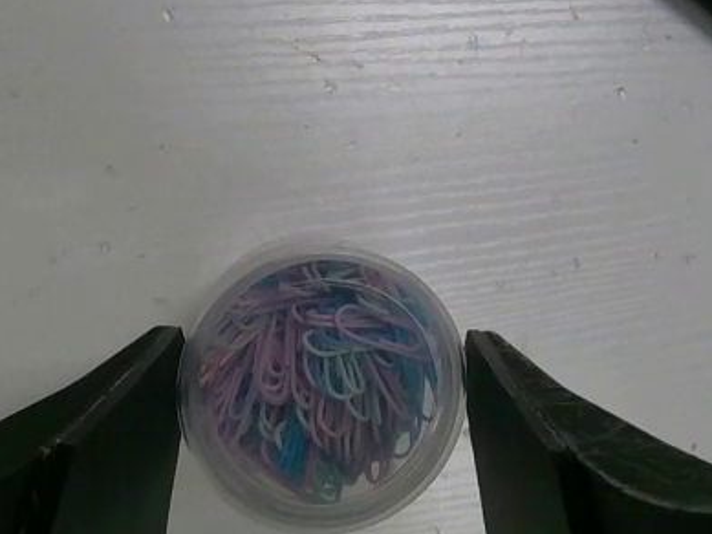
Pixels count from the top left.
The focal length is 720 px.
Query: Report the point-to-point distance between the surface at (571, 419) and the surface at (295, 501). Round it.
Result: 7 centimeters
Query: Let me know the depth of the clip tub @ (323, 384). Round it.
Result: 14 centimeters
Query: Please tell me the depth of the surface at (571, 419) as seen from the camera. Round it.
Result: 9 centimeters
Query: which is nearer, the surface at (286, 335) or the surface at (257, 178)
Result: the surface at (286, 335)
Query: which of the surface at (295, 501) and the surface at (50, 97) does the camera see from farther away
Result: the surface at (50, 97)
